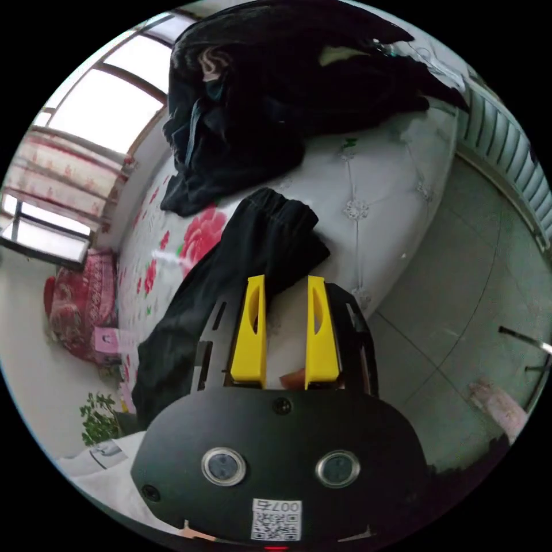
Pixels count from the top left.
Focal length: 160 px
Order point (216,163) and point (316,190) by distance to the camera: which is closest? Answer: point (316,190)
Order point (228,183) and point (291,361) by distance to the camera: which is closest? Answer: point (291,361)
Order point (279,180) and point (328,183) by distance to the camera: which is closest? Answer: point (328,183)
What's the distance from my viewpoint to point (197,168) in cm? Just the number. Answer: 40
What's the length of the vector from point (197,168) to point (316,190) in cm? Just the number. Answer: 39
Roughly how far is point (279,180) from point (216,163) in the actual scene in cm? Just the number. Answer: 20
